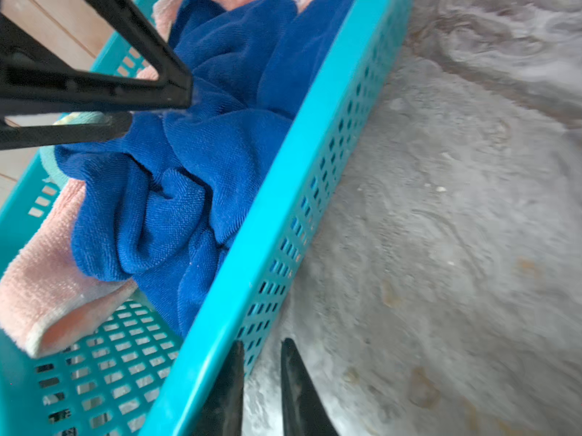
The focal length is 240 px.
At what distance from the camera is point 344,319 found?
0.500 ft

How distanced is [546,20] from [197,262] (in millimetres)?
250

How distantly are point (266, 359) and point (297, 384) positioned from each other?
101 millimetres

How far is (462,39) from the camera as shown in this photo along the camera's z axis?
18.6cm

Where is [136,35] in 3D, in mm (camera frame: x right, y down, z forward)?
(-56, -62, 81)

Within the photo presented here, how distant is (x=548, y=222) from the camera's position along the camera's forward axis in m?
0.134

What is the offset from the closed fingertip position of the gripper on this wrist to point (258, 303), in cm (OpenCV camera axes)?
(-0.1, -1.6, 0.5)

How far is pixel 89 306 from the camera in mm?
144

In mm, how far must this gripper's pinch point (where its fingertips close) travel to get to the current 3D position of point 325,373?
70

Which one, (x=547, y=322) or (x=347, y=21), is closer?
(x=347, y=21)

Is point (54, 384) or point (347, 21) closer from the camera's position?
point (347, 21)

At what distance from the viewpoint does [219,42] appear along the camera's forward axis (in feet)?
0.570

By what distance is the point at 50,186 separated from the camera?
214 mm

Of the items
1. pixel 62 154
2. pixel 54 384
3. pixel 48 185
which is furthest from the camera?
pixel 48 185

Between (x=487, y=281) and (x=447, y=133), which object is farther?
(x=447, y=133)

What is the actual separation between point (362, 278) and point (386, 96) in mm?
131

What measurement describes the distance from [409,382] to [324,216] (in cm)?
9.9

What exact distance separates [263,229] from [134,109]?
0.065 metres

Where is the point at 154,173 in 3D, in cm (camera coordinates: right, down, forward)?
(-8.6, -2.6, 14.3)

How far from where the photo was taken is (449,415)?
12.3cm

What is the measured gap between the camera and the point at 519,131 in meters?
0.152

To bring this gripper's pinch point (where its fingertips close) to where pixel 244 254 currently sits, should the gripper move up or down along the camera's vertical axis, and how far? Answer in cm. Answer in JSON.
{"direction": "up", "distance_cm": 3.8}

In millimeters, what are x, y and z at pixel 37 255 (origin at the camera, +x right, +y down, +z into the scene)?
(-150, 21, 128)

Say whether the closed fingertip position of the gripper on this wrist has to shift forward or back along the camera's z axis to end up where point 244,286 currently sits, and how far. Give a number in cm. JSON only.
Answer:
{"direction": "back", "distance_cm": 1.8}

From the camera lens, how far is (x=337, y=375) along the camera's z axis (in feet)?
0.473

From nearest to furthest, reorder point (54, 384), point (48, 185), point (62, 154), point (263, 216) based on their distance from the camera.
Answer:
point (263, 216) → point (54, 384) → point (62, 154) → point (48, 185)

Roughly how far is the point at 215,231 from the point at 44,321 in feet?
0.335
